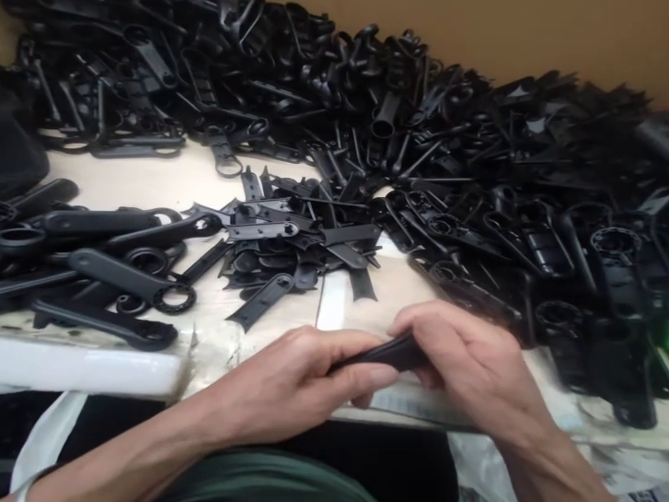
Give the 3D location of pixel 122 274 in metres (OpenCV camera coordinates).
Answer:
(-0.155, 0.023, 0.201)

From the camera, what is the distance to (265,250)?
261 millimetres

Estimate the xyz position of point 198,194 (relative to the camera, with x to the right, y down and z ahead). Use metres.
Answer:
(-0.157, -0.086, 0.322)

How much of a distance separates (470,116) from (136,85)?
0.45 metres

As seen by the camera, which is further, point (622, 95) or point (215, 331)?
point (622, 95)

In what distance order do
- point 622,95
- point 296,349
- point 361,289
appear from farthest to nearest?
point 622,95
point 361,289
point 296,349

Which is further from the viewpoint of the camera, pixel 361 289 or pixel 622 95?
pixel 622 95

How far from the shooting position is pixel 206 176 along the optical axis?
349mm

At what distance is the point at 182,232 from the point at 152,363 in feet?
0.46

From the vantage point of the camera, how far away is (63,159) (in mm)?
307

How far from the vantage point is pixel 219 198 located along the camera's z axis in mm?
322

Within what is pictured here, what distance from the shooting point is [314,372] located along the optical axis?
163 millimetres

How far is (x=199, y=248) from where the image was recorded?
0.28 meters

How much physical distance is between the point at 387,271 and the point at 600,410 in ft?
0.76

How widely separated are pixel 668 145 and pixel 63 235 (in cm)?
68.3

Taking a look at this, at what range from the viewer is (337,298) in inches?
10.69

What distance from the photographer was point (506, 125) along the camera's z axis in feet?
1.44

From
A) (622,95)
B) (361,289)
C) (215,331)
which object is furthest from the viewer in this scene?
(622,95)

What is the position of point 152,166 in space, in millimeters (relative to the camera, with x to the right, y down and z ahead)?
(-223, -137, 337)

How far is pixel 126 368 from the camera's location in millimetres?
177

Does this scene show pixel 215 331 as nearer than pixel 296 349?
No

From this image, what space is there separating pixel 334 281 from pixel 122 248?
0.609 feet

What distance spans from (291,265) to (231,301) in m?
0.07
